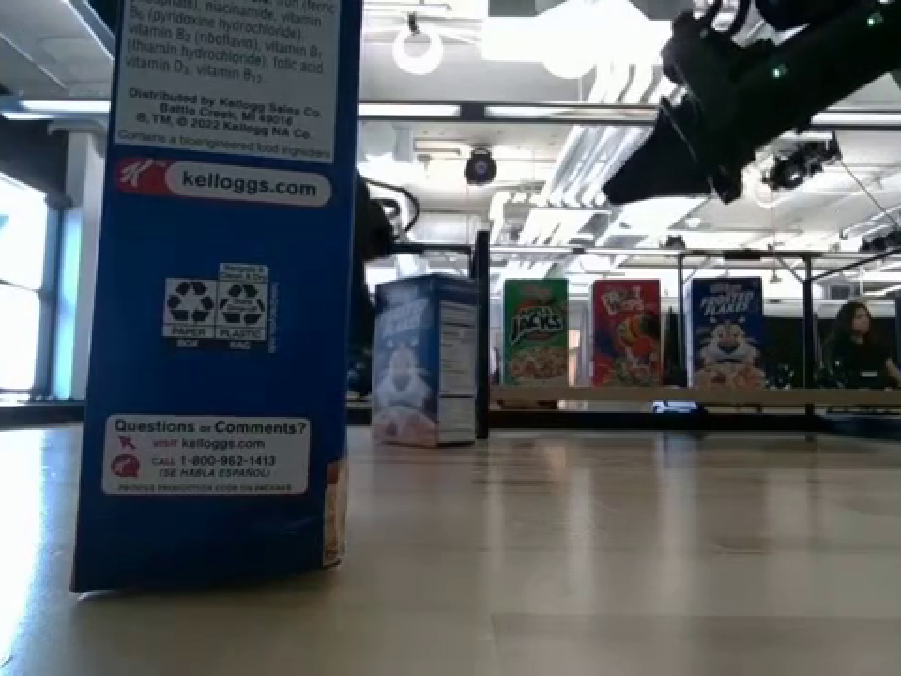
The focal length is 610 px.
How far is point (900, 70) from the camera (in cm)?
41.2
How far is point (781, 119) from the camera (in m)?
0.425
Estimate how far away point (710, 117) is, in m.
0.374
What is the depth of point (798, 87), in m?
0.413
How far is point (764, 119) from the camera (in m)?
0.425
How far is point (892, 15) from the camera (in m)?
0.392
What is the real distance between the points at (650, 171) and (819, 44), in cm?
12.9
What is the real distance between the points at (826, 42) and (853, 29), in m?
0.016
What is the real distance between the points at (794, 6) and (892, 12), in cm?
5.9
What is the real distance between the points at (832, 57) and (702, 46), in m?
0.101
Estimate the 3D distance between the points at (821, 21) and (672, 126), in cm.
11.1
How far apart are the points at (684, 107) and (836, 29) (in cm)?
10.2
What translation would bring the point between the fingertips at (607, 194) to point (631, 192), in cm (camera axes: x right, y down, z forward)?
1.9, -0.1, -0.3
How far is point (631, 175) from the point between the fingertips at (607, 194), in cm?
2.7
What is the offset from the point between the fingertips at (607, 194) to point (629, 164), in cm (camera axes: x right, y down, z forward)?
1.1, -1.8, -2.2
